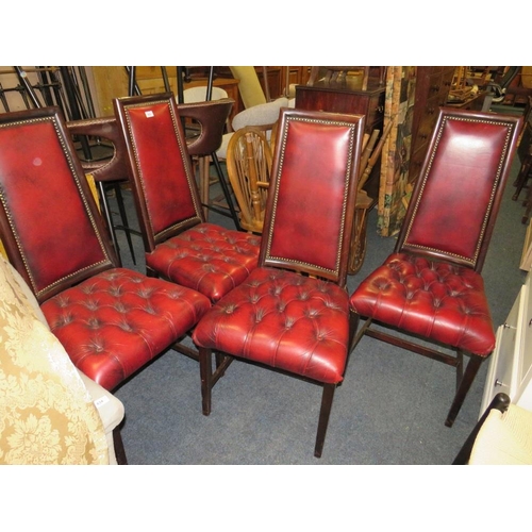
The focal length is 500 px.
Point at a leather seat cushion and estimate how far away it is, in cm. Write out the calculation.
Position in the image: (121, 321)
Edges: (55, 334), (209, 302)
Size in the image = √((209 - 55)² + (334 - 302)²) = 157 px
Real size ≈ 44.6 cm
Distance = focal length × real size / size in the image = 500 × 44.6 / 157 = 142.0 cm
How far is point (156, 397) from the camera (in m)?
1.728
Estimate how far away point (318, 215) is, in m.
1.568
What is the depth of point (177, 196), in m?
1.801
